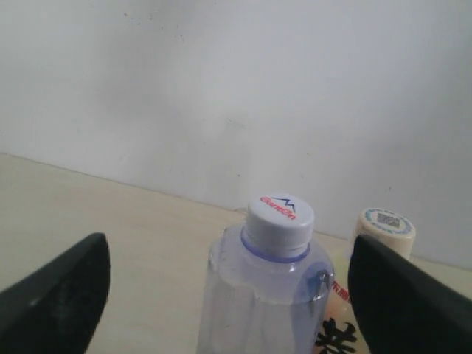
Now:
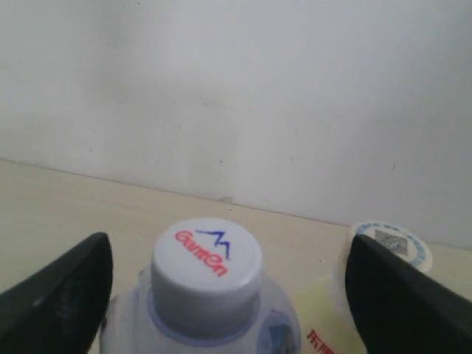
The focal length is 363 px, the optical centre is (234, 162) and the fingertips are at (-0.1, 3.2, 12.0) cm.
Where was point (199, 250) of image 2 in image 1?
[276, 206]
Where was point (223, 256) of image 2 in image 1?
[291, 210]
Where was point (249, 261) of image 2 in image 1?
[308, 214]
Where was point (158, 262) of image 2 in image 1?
[254, 211]
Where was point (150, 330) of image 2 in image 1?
[243, 254]
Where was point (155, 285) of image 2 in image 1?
[251, 224]
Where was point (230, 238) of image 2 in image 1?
[294, 202]
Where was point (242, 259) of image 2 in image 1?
[303, 213]
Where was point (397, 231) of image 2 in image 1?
[393, 214]
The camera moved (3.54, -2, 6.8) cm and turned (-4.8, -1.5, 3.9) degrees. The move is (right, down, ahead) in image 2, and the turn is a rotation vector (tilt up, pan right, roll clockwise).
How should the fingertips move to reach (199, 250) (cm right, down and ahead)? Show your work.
Match in image 1: (276, 206)
Lens distortion: small
Without the rotation = (276, 206) rotated by (4.8, 1.5, -3.9) degrees = (287, 172)
Disparity in x = 287 − 199 = 88 px
Pixels from centre = 287 − 234 = 53 px
Depth = (focal length × move right − pixels from centre × move ahead) / disparity = (363 × 3.54 − 53 × 6.8) / 88 = (1285.02 − 360.4) / 88 = 924.62 / 88 = 10.5 cm
Right of the camera = (x − centre x) × depth / focal length = (199 − 234) × 10.5 / 363 = -1.0 cm
Down from the camera = (y − centre y) × depth / focal length = (250 − 162) × 10.5 / 363 = 2.5 cm
From the fingertips = (right, down, depth) − fingertips = (-1.0, 2.5, 10.5) − (-0.1, 3.2, 12.0) = (-0.9, -0.7, -1.5) cm
Between the fingers? maybe
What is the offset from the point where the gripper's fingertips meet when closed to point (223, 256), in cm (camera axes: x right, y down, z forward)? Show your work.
Match in image 1: (291, 210)
Lens distortion: small
Without the rotation = (291, 210) rotated by (4.8, 1.5, -3.9) degrees = (302, 175)
Disparity in y = 175 − 256 = -81 px
Pixels from centre = 175 − 162 = 13 px
Depth = (focal length × move down − pixels from centre × move ahead) / disparity = (363 × (-2) − 13 × 6.8) / (-81) = (-726 − 88.4) / (-81) = -814.4 / (-81) = 10.1 cm
Right of the camera = (x − centre x) × depth / focal length = (223 − 234) × 10.1 / 363 = -0.3 cm
Down from the camera = (y − centre y) × depth / focal length = (256 − 162) × 10.1 / 363 = 2.6 cm
From the fingertips = (right, down, depth) − fingertips = (-0.3, 2.6, 10.1) − (-0.1, 3.2, 12.0) = (-0.2, -0.6, -1.9) cm
Between the fingers? maybe
